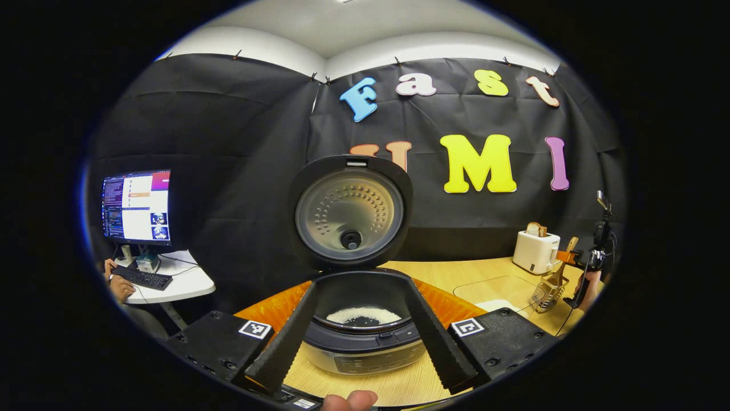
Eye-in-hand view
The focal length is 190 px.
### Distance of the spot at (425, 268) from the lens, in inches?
~26.4 in

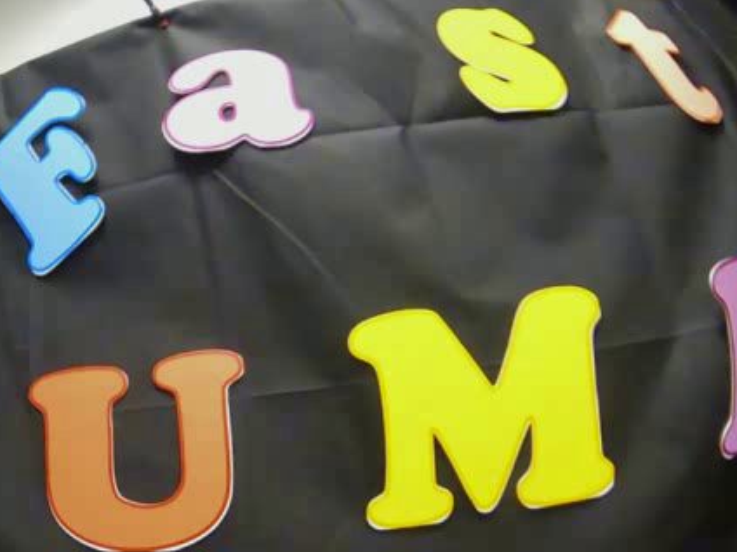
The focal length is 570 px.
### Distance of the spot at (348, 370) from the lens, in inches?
~26.2 in

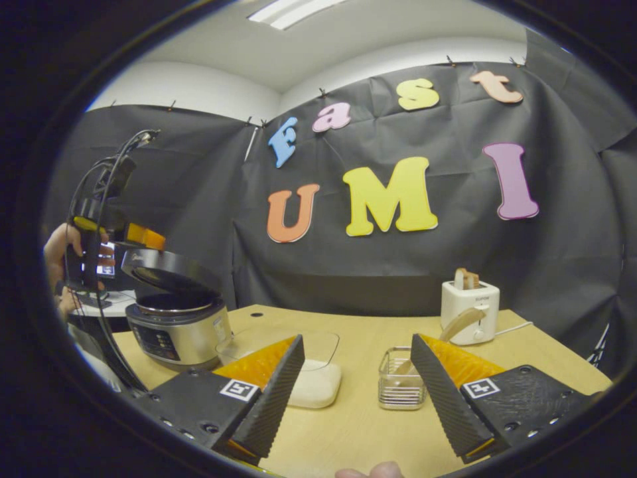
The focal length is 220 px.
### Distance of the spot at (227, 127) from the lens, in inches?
~49.8 in

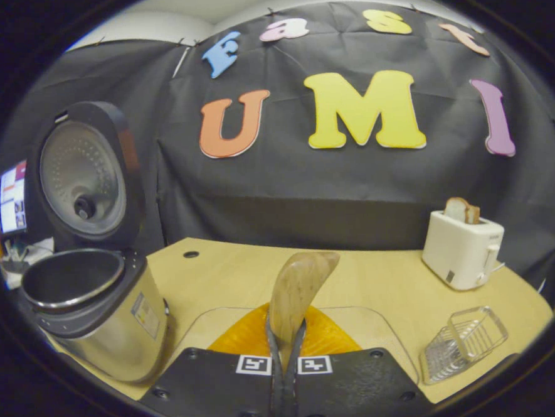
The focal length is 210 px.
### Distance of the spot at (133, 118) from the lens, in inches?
~30.5 in

